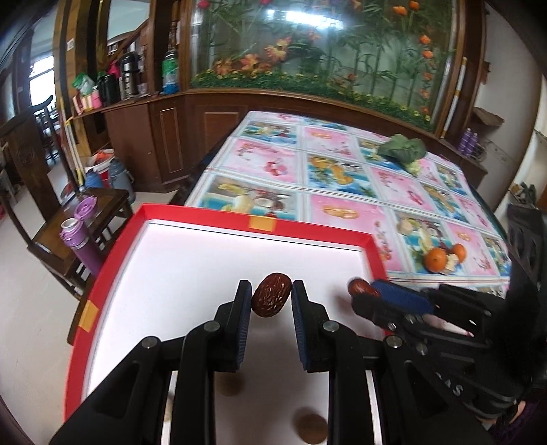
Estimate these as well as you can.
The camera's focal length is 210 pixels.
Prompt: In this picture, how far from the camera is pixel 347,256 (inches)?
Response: ~8.8 in

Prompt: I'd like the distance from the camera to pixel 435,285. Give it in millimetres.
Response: ~210 mm

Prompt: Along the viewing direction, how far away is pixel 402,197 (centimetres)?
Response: ~34.3 cm

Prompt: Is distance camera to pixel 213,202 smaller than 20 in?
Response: Yes

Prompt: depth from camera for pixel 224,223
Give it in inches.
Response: ~8.4 in

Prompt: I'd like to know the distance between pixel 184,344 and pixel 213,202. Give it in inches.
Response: ~8.4 in

